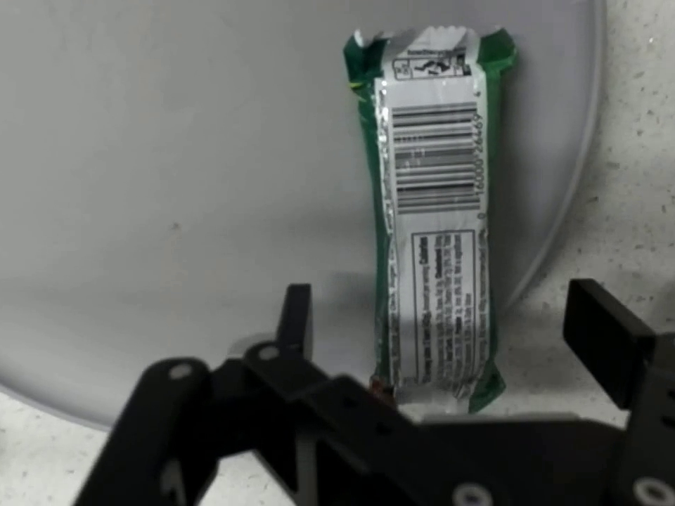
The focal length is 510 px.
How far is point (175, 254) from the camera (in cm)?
19.2
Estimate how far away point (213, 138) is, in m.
0.18
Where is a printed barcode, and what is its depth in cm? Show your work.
Position in the image: (434, 146)
Edge pixels: (433, 105), (437, 211)
Apparent span = √((437 − 433)² + (211 − 105)²) = 106 px
Actual span ≈ 3.1 cm
Depth = focal length × actual span / apparent span = 510 × 3.1 / 106 = 14.9 cm
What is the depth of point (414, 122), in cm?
15.2
